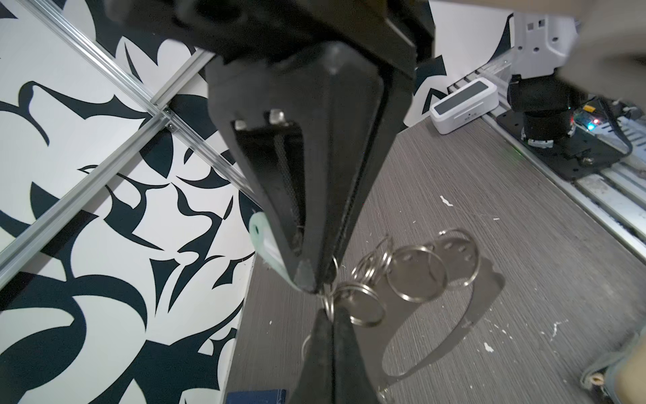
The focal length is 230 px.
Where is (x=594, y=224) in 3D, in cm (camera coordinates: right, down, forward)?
(35.7, 4.0, 30.6)

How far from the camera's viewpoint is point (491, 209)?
39.3cm

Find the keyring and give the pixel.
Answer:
[416, 273]

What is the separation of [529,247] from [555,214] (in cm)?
6.3

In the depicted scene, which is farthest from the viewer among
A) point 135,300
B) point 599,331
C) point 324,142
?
point 135,300

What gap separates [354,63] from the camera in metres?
0.057

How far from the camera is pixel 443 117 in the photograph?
1.749ft

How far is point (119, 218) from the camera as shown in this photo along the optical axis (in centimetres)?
48.0

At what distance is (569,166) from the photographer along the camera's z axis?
35.5 centimetres

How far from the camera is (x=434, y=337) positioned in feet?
1.085

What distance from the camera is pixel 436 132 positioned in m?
0.582

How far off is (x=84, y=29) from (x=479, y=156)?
0.940m

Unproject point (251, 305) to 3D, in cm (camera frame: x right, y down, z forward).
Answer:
(-21.1, 27.6, 59.4)

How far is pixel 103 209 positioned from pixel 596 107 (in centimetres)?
94.8

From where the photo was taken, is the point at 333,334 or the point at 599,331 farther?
the point at 599,331

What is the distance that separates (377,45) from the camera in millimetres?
65

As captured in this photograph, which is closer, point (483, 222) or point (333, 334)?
point (333, 334)

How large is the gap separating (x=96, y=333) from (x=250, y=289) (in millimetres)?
306
